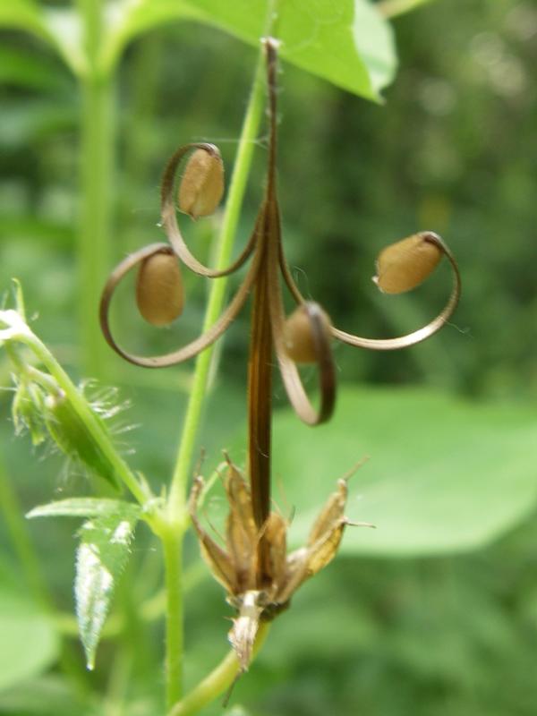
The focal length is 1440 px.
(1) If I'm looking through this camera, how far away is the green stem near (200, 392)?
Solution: roughly 5.6 centimeters
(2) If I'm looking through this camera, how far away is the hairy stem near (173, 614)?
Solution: roughly 5.5 centimeters
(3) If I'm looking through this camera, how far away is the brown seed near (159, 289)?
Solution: roughly 5.3 centimeters
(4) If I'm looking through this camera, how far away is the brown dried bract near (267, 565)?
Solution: roughly 5.3 centimeters
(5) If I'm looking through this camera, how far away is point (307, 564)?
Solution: roughly 5.3 centimeters
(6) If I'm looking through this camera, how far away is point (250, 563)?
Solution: roughly 5.3 centimeters
